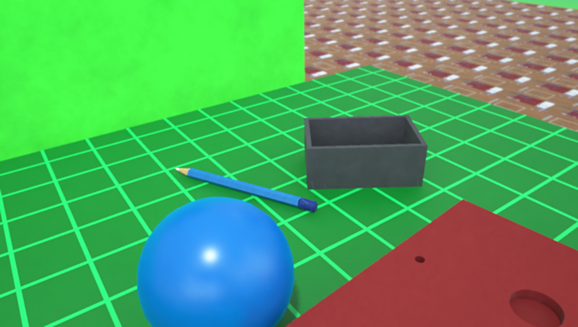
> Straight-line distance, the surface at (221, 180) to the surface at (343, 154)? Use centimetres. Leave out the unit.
9
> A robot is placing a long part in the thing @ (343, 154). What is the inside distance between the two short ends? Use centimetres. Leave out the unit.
7
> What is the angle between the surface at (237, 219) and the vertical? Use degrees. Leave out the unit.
67
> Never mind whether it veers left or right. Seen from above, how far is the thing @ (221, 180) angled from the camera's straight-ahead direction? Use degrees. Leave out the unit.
61
